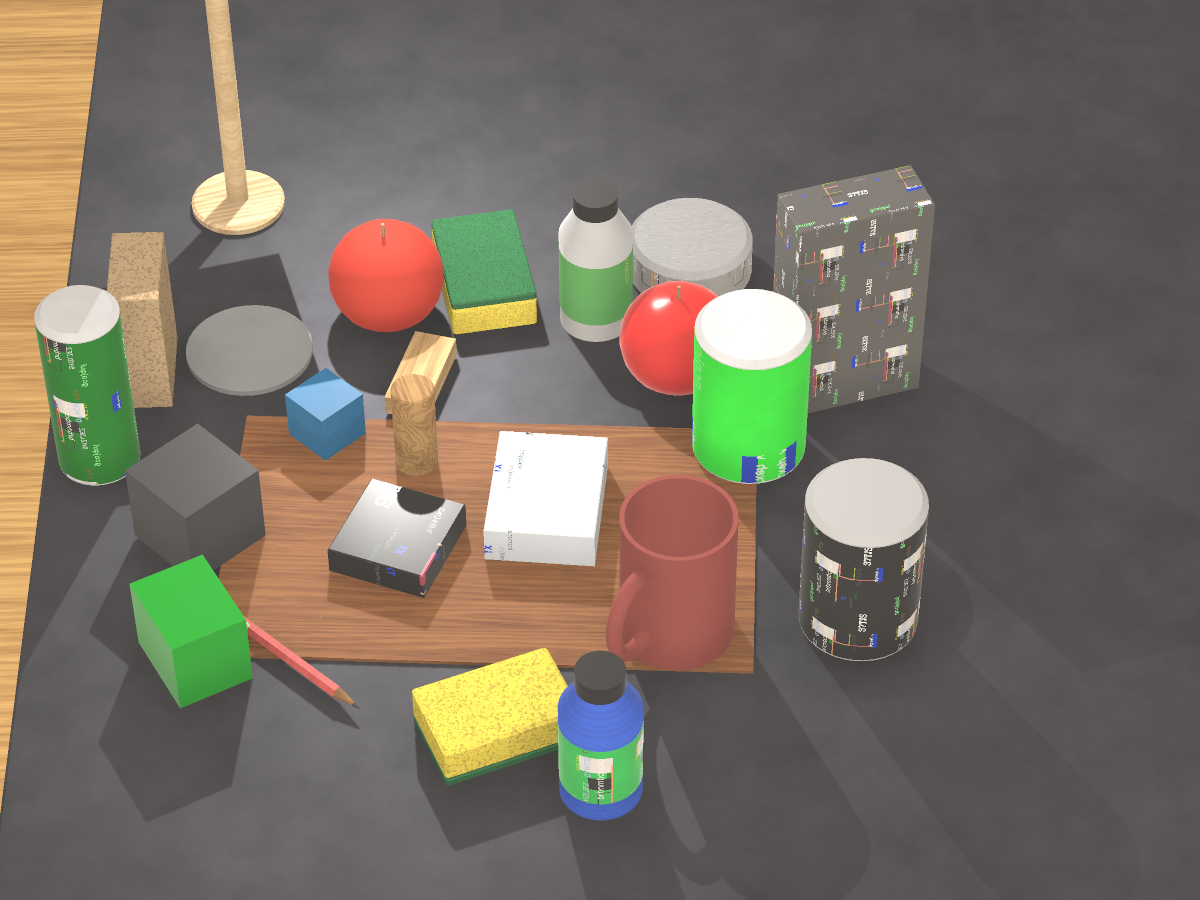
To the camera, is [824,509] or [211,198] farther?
[211,198]

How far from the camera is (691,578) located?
6.351 feet

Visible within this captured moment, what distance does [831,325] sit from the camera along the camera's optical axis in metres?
2.104

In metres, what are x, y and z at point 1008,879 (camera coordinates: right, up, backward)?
(0.236, -0.248, -1.882)

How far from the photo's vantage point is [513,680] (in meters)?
1.952

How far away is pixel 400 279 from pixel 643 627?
331 mm

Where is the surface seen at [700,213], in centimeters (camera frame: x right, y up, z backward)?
(6.9, 16.3, -224.5)

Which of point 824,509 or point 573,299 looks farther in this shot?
point 573,299

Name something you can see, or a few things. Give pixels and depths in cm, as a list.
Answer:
- mug (675,574): 193.2 cm
- sponge (485,272): 221.1 cm

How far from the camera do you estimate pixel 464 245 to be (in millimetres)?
2231

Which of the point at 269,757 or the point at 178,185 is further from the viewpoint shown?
the point at 178,185

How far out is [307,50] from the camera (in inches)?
95.76

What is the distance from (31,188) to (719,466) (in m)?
1.390

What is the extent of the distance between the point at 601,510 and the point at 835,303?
201 mm

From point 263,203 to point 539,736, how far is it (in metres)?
0.538

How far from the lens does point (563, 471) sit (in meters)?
2.076

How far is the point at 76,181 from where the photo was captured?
129.96 inches

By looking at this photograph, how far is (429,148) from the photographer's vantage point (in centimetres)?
235.1
